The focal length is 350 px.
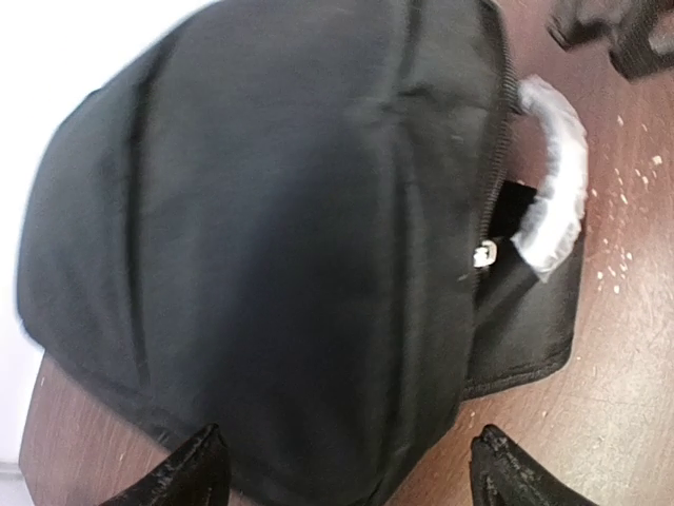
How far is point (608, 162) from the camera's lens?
189 millimetres

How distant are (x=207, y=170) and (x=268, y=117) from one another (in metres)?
0.026

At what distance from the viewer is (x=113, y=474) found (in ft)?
0.873

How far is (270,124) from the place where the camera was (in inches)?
3.96

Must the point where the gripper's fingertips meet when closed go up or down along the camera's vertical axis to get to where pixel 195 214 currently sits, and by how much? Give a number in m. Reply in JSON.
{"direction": "up", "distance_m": 0.069}

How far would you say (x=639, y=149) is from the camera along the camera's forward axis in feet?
0.592

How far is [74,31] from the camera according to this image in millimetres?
327

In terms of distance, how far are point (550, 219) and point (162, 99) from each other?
6.24 inches

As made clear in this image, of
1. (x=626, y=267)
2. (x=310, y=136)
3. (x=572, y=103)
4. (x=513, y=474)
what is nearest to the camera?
(x=513, y=474)

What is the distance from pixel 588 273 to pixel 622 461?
0.111 m

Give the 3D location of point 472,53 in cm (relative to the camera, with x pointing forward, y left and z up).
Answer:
(10.0, -4.3, 7.1)

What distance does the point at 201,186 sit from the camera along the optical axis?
0.107 m

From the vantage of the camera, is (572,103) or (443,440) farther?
(572,103)

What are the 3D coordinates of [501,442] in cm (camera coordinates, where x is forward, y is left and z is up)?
(7.8, -4.0, -4.6)

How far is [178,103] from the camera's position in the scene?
0.110 m

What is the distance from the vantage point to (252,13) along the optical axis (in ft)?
0.352

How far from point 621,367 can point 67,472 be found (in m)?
0.569

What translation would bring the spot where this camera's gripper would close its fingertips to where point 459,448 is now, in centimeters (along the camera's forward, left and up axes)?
(7.9, -6.2, -5.0)

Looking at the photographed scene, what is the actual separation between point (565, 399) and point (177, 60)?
0.798 ft

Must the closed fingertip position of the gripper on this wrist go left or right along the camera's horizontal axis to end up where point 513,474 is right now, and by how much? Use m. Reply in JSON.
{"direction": "right", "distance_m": 0.037}

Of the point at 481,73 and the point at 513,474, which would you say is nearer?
the point at 513,474

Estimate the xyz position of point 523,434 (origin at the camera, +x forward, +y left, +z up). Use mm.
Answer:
(161, -97, -93)

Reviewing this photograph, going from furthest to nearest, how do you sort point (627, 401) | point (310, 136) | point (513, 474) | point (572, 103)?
point (572, 103) → point (627, 401) → point (310, 136) → point (513, 474)

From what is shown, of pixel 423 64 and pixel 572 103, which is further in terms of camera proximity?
pixel 572 103

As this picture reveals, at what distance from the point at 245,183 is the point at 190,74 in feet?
0.175

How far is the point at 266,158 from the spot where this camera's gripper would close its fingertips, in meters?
0.088

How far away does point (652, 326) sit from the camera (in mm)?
148
